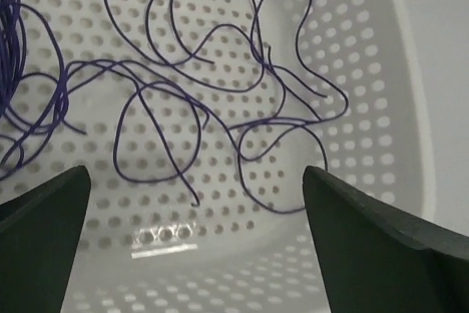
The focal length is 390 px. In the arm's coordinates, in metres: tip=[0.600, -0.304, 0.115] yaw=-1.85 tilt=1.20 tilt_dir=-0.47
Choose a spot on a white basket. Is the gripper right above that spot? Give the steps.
White basket: pixel (242, 279)
Going straight down, the gripper lands at: (128, 197)
Gap right in the image ≈ 0.056 m
Gap up in the image ≈ -0.044 m
Image right, in the arm's axes = (cos(yaw), sin(yaw)) = (cos(-1.85), sin(-1.85)) = (-0.276, -0.961)
Image up, in the arm's axes = (-sin(yaw), cos(yaw)) = (0.961, -0.276)
Move = gap right * image right + gap up * image up = 0.056 * (-0.276, -0.961) + (-0.044) * (0.961, -0.276) = (-0.058, -0.042) m
New position = tip + move = (0.600, -0.304) + (-0.058, -0.042) = (0.542, -0.346) m
Distance to move = sqrt((-0.058)^2 + (-0.042)^2) = 0.072 m
Lined up (within 0.02 m)? 0.072 >= 0.02, so no
